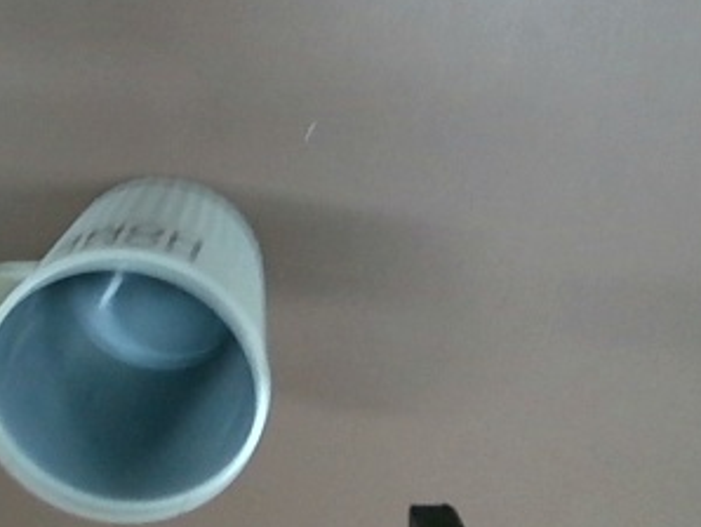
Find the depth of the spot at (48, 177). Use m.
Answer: 0.328 m
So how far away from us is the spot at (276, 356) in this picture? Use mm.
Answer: 358 mm
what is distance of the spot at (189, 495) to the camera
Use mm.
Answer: 258 mm
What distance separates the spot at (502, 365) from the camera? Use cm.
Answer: 36.5 cm
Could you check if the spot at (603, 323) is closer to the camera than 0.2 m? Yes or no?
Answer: No
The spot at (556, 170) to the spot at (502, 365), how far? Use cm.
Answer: 7.9 cm
